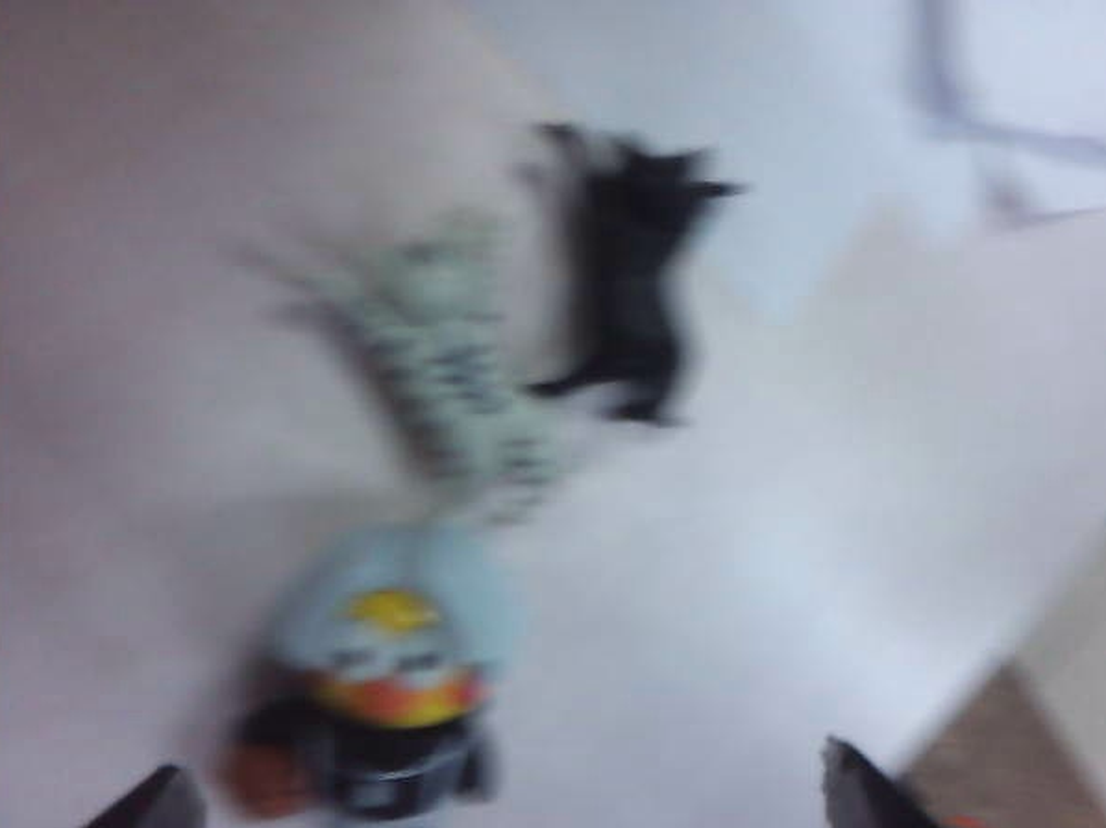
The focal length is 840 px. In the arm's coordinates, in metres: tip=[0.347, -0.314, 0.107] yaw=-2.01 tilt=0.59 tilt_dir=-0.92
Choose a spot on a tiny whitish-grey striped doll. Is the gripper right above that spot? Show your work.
Tiny whitish-grey striped doll: pixel (417, 305)
Going straight down, the gripper lands at: (450, 677)
Offset right in the image ≈ -0.005 m
Offset up in the image ≈ 0.064 m
Image right, in the arm's axes = (cos(yaw), sin(yaw)) = (cos(-2.01), sin(-2.01)) = (-0.425, -0.905)
Image up, in the arm's axes = (-sin(yaw), cos(yaw)) = (0.905, -0.425)
Move = offset right · image right + offset up · image up = -0.005 · (-0.425, -0.905) + 0.064 · (0.905, -0.425) = (0.060, -0.023) m
New position = tip + move = (0.347, -0.314) + (0.060, -0.023) = (0.407, -0.337) m
Length of the move = √(0.060² + (-0.023)²) = 0.064 m
Lined up (within 0.02 m)? 0.064 ≥ 0.02, so no
